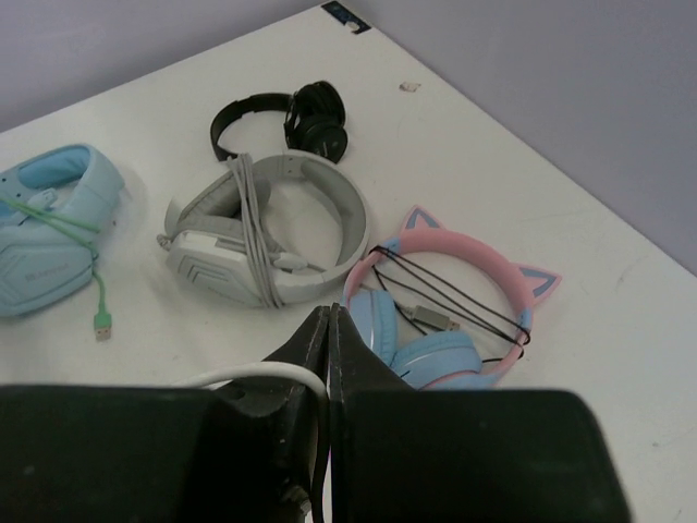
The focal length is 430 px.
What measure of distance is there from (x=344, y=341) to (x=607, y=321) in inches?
16.34

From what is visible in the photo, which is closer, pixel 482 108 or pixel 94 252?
pixel 94 252

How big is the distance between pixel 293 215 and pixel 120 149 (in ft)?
0.880

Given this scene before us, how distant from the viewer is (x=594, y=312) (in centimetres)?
43.3

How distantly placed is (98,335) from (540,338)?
1.454 ft

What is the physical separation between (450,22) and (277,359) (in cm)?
60.1

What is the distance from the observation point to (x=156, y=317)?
44.3 cm

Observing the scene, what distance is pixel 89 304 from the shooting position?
17.82 inches

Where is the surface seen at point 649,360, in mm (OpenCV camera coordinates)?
(290, 89, 406)

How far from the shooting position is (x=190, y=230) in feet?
1.242

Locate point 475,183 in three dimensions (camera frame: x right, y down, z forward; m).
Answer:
(0.155, -0.104, 0.523)

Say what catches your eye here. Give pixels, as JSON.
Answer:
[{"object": "thin white cable", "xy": [258, 369]}]

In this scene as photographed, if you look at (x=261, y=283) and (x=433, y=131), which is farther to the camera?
(x=433, y=131)

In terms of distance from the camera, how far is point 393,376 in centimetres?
8.6

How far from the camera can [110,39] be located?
2.017ft

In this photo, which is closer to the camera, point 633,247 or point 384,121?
point 633,247

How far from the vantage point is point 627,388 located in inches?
15.48

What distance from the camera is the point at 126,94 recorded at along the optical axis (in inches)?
24.70
